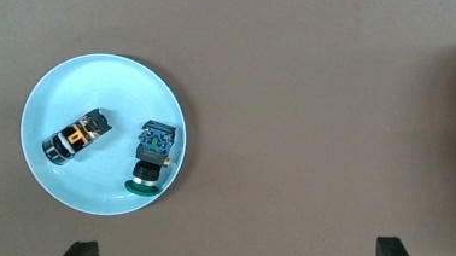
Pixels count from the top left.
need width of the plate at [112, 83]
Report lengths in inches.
About 7.2in, judging by the image.
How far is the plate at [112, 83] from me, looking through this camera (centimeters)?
53.2cm or so.
